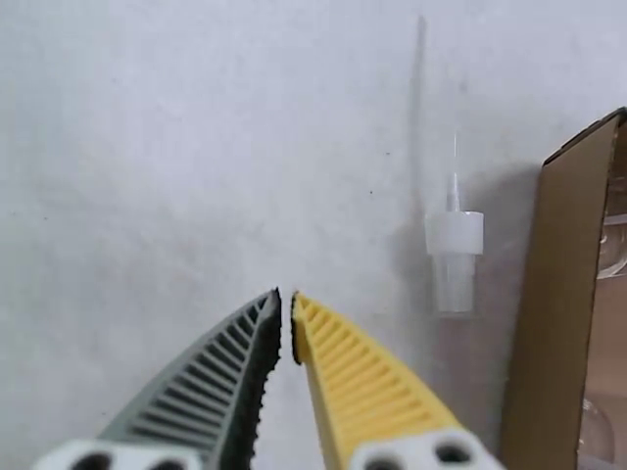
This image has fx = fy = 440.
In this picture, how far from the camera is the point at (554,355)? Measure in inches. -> Approximately 6.6 inches
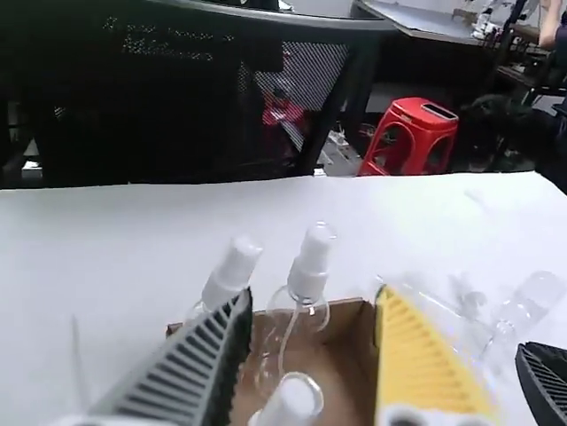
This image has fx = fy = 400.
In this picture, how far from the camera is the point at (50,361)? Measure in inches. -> Approximately 11.6 inches
